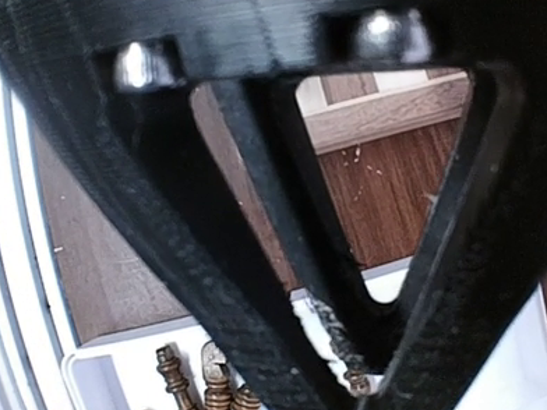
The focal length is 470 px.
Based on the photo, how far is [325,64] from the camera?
0.113 feet

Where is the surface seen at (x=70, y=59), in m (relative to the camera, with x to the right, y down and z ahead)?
(-0.019, -0.013, 0.040)

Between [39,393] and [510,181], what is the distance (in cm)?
33.3

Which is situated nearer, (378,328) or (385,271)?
(378,328)

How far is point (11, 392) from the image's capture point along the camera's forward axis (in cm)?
28.0

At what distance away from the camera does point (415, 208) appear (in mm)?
274

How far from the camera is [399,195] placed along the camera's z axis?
27.5 centimetres

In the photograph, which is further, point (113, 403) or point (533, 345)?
point (113, 403)

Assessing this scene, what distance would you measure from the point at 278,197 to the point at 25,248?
26.4 centimetres

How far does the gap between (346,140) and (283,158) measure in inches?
7.15

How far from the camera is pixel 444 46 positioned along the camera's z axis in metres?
0.03

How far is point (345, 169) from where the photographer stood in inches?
10.91

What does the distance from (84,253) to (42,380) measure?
9.5cm

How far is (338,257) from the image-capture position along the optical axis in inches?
3.38

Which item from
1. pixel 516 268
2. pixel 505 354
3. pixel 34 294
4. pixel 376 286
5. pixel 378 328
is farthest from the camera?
pixel 34 294

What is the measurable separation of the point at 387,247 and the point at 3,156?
25.9 cm

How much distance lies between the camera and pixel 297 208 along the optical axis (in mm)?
82

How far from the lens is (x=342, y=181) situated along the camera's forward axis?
277mm

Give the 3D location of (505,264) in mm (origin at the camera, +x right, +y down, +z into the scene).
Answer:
(22, 6, 40)

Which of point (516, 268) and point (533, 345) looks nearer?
point (516, 268)

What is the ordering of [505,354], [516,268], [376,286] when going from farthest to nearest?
[505,354], [376,286], [516,268]

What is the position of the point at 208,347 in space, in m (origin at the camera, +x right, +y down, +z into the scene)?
(-0.038, 0.082, 0.264)

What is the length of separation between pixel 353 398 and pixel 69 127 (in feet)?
0.17
